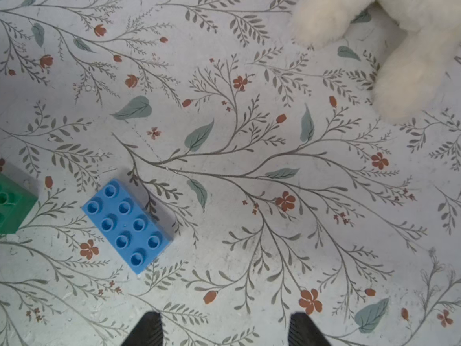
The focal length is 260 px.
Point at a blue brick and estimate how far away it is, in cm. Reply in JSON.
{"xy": [137, 238], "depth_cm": 19.6}
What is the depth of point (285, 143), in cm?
23.3
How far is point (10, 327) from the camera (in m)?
0.20
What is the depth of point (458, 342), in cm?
21.2
